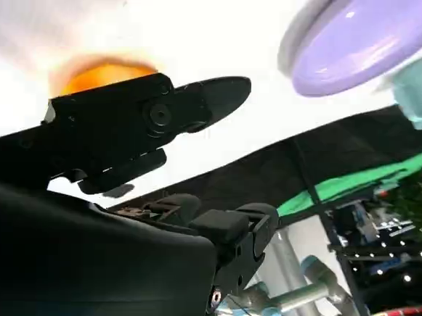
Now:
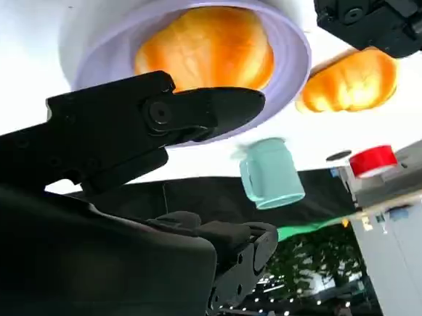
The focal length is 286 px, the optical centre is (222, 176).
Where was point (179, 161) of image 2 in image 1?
[331, 105]
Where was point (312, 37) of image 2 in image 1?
out of view
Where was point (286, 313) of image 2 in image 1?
out of view
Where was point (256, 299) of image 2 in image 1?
[383, 244]
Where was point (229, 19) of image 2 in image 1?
out of view
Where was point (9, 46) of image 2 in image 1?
[255, 45]
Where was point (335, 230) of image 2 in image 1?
out of view
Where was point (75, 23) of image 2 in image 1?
[299, 13]
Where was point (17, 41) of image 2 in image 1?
[260, 40]
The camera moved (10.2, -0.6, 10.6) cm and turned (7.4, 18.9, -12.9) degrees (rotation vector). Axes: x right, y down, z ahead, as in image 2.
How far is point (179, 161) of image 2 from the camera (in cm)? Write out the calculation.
Match in image 1: (331, 105)
Lens distortion: small
Without the rotation = (331, 105) rotated by (-7.4, -18.9, 12.9) degrees = (239, 160)
Parallax in x = 239 - 179 = 60 px
Pixels from centre = 239 - 222 = 17 px
Depth = (focal length * move right - pixels from centre * move ahead) / parallax = (286 * 10.2 - 17 * 10.6) / 60 = (2917.2 - 180.2) / 60 = 2737 / 60 = 45.6 cm
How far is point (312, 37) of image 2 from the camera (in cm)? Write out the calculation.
Match in image 1: out of view, so can't triangulate
Depth ≈ 24.4 cm
